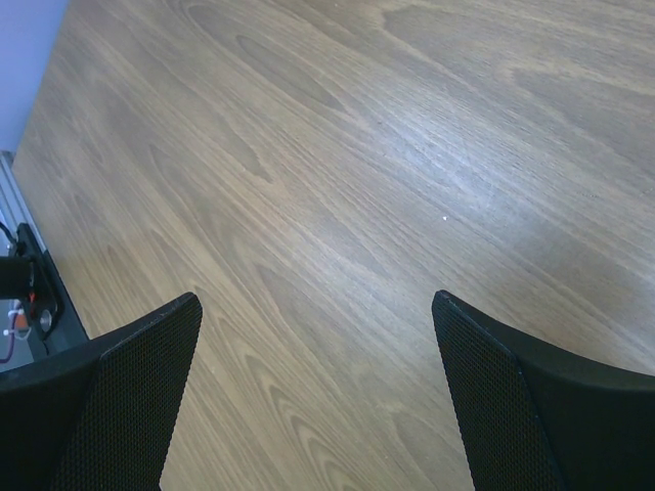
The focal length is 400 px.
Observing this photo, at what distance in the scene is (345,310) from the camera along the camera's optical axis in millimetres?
288

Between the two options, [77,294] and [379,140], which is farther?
[77,294]

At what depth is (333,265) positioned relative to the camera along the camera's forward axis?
0.972ft

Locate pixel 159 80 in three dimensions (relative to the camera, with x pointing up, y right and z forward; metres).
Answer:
(0.186, -0.191, 0.444)

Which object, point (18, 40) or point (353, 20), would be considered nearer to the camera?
point (353, 20)

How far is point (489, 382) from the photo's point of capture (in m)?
0.097

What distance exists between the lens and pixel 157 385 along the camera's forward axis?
11.2 cm

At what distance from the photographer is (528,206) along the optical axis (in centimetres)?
22.4

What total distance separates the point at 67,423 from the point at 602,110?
0.256 metres

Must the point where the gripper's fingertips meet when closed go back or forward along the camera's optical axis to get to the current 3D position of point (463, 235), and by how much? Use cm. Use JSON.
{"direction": "forward", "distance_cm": 9.5}

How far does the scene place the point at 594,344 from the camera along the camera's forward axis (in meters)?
0.203

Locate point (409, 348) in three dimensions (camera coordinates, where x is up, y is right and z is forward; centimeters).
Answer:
(-6.5, 5.1, 25.9)

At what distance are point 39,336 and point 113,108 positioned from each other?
1.097 ft

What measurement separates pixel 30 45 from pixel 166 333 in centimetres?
76.8

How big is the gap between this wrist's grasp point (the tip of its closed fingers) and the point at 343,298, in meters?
0.142

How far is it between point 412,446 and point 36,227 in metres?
0.638

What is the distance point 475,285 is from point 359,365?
9.7 cm

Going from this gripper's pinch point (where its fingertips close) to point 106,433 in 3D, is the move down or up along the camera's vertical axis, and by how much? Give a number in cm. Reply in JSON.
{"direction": "down", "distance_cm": 2.1}

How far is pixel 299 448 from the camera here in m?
0.303

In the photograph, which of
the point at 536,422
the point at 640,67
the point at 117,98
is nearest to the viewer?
the point at 536,422

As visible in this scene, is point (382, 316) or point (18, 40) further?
point (18, 40)

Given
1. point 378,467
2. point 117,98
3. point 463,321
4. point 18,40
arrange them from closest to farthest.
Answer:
point 463,321, point 378,467, point 117,98, point 18,40

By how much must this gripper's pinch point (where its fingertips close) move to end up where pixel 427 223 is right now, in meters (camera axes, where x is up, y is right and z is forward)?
(0.035, 0.068, 0.108)

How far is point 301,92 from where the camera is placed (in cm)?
32.5

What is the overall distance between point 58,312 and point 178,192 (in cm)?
28.5

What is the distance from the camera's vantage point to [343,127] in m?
0.300

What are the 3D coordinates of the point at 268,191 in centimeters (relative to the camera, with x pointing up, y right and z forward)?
(4.7, -5.2, 33.8)
